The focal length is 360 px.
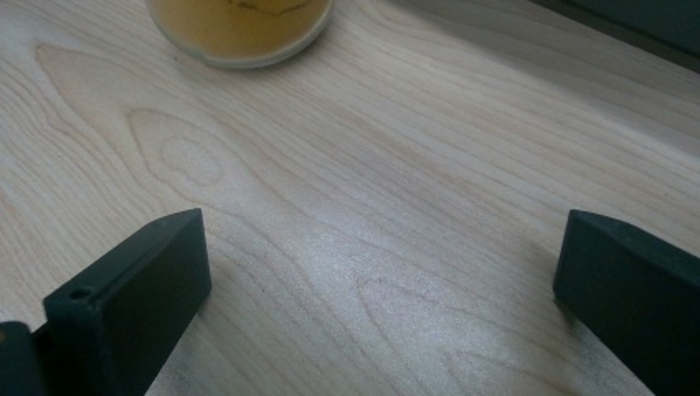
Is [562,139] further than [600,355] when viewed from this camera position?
Yes

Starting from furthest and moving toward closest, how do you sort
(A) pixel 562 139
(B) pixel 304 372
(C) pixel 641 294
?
(A) pixel 562 139
(B) pixel 304 372
(C) pixel 641 294

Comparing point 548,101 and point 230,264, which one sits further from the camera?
point 548,101

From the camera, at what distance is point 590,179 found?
4.17 inches

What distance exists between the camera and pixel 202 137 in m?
0.11

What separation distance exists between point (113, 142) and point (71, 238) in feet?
0.11

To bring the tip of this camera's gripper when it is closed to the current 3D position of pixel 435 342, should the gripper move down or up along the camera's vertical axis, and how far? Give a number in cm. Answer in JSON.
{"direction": "down", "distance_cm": 2.6}

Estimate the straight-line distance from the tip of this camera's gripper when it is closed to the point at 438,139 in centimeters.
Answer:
3.3

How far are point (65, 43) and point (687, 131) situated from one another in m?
0.22

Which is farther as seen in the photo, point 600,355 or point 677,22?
point 677,22

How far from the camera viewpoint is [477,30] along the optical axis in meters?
0.14

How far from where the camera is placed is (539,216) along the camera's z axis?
0.10 meters

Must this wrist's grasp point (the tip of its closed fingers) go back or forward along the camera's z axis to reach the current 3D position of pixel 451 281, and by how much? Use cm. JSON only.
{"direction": "back", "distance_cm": 1.9}

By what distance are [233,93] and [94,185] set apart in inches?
2.02

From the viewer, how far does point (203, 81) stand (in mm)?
125

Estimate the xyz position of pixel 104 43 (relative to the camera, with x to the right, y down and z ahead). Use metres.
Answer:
(-0.092, -0.058, 0.134)

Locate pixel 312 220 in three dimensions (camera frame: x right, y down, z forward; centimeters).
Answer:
(-1.0, 0.6, 10.1)

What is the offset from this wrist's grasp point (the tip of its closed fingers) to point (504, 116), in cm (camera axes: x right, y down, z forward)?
(4.2, -3.5, 0.4)

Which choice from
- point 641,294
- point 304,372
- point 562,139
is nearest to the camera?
point 641,294

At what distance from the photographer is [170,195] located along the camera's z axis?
0.10 meters

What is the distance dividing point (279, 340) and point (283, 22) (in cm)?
9.2

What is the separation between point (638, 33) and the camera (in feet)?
0.42

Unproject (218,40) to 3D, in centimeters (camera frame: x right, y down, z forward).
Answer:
(-4.0, -4.9, 10.9)

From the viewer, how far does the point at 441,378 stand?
0.08 meters

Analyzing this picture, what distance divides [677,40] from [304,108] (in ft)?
0.41

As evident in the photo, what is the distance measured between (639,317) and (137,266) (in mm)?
89

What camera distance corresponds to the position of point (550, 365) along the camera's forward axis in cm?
8.4
